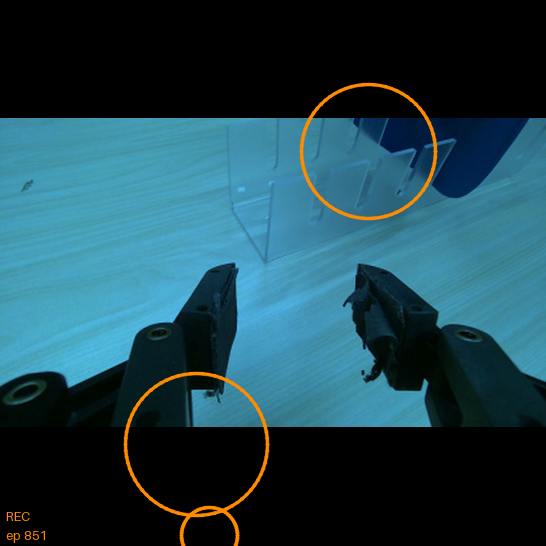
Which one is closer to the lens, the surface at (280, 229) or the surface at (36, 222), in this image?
the surface at (280, 229)
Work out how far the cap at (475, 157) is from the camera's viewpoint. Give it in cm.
about 19 cm
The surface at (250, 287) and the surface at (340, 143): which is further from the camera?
the surface at (340, 143)
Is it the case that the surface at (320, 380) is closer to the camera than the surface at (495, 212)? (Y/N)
Y
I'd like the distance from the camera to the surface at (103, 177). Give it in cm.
about 25 cm
